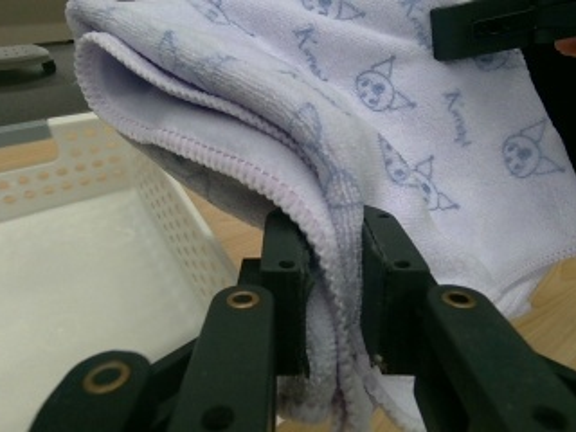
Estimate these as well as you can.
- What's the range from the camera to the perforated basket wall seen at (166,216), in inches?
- 12.5 in
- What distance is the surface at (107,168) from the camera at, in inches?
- 14.3 in
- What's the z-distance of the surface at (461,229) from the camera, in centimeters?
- 17.2 cm
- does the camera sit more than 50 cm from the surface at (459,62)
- no
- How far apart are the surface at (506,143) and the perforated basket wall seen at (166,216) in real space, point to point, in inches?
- 9.6 in
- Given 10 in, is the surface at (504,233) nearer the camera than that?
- yes
